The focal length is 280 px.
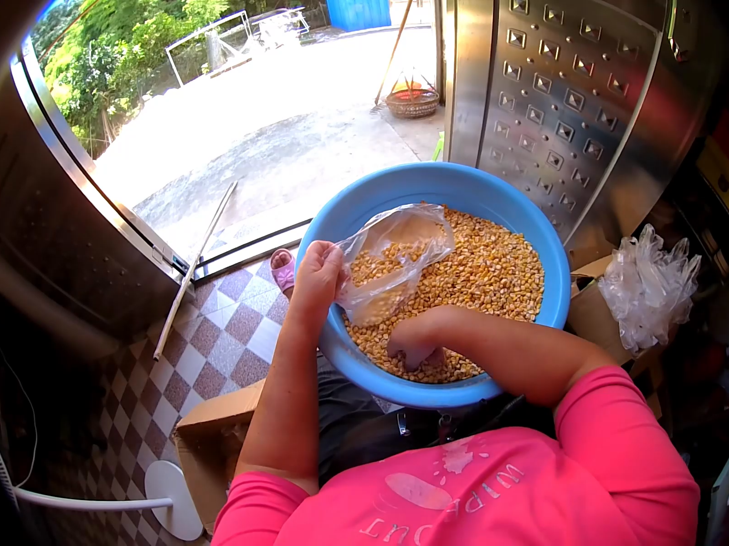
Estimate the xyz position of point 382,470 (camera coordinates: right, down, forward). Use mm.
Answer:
(15, 197, 227)

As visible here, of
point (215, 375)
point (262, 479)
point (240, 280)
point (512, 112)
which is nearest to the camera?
point (262, 479)

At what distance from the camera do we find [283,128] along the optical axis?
2.179 m

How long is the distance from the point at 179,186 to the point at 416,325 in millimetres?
2577

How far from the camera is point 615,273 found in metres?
0.394

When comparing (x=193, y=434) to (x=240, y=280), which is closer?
(x=193, y=434)

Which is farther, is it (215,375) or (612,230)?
(215,375)

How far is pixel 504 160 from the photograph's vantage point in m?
0.734

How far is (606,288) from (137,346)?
5.462 ft

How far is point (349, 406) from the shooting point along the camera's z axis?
1.763 ft

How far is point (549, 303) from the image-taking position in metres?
0.385

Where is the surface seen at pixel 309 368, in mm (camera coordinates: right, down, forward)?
(-71, 121, 337)

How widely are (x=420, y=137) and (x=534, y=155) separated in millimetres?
1264

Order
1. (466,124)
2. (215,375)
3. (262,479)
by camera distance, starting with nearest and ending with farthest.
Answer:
(262,479) < (466,124) < (215,375)

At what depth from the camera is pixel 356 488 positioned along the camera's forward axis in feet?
0.677

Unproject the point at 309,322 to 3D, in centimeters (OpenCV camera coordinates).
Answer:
(-6.9, 6.2, 34.3)

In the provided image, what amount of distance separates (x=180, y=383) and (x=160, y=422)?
0.204 m

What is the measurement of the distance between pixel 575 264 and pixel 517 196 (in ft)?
0.941

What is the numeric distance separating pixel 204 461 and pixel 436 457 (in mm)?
674

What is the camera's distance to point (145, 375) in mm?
887

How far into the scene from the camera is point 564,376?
0.236 meters

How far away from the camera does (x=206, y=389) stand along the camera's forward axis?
33.80 inches
